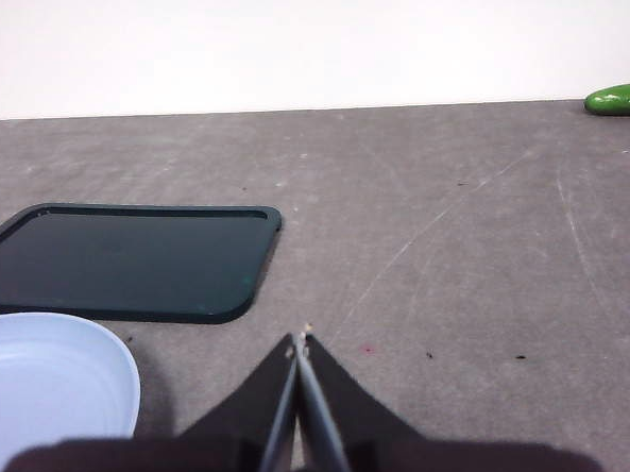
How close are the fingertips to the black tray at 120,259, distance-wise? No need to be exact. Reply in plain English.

The straight-line distance between the gripper tips and the black tray at 120,259 is 31 centimeters.

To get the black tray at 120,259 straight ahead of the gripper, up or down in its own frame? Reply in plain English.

To aim directly at the black tray at 120,259, the end effector must shift, in its own frame, down.

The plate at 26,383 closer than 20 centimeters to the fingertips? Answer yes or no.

no

